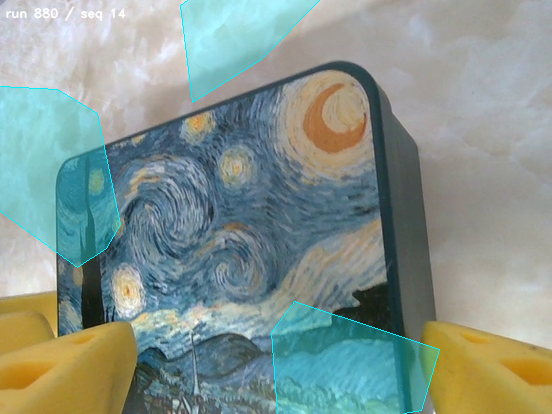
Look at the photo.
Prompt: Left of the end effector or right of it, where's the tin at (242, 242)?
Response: Left.

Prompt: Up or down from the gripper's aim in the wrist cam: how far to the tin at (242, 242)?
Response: Up: 1.3 cm.

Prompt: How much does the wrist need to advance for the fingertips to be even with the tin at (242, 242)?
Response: 2.9 cm.

